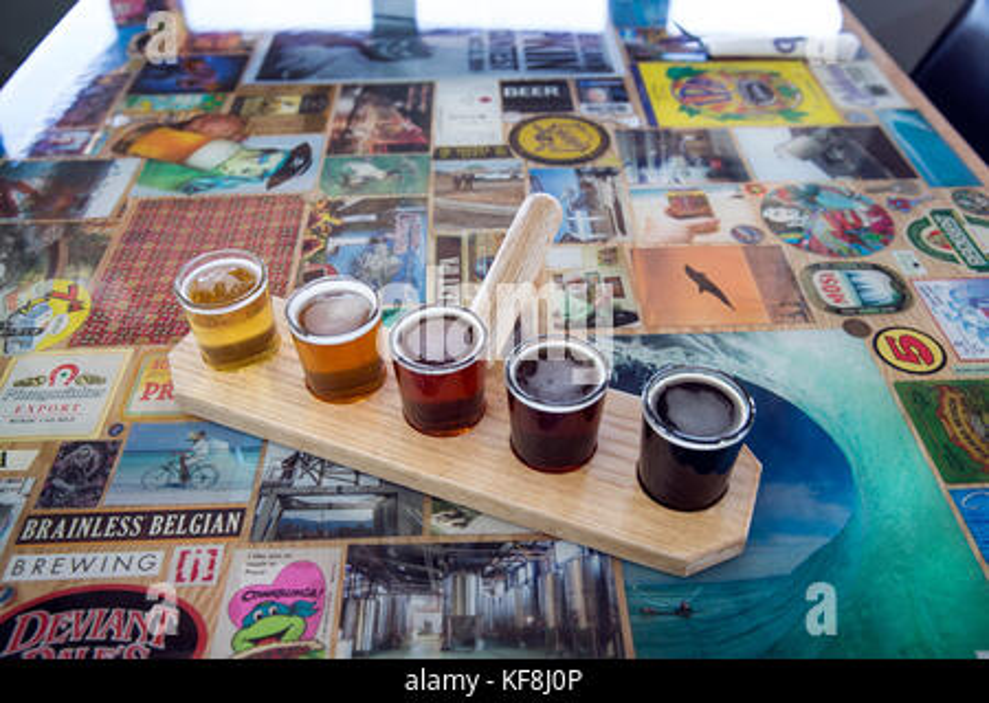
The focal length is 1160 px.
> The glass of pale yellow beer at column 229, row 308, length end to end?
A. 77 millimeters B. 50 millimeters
A
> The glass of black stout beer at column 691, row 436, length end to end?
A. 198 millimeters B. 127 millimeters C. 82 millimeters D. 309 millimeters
C
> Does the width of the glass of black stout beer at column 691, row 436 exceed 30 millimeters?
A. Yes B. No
A
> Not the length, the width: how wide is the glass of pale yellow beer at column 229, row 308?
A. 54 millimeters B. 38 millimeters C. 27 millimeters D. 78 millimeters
A
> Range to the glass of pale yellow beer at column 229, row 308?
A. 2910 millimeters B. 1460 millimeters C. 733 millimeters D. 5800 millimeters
C
